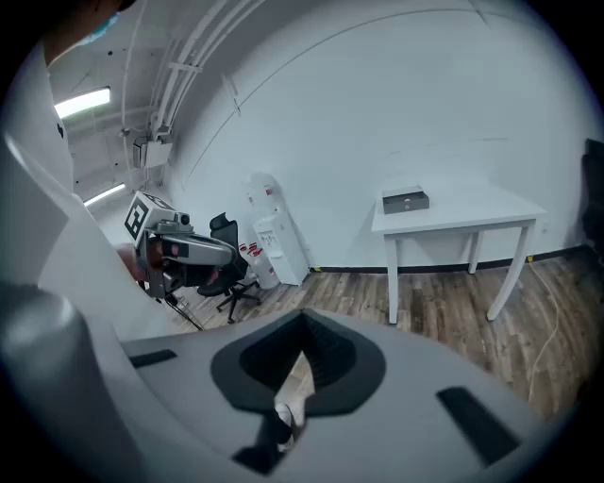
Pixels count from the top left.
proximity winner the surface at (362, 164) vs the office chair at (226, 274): The surface at (362, 164).
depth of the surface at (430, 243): 2.9 ft.
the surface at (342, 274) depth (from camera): 4.6 ft.
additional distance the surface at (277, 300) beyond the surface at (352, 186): 1.3 ft.
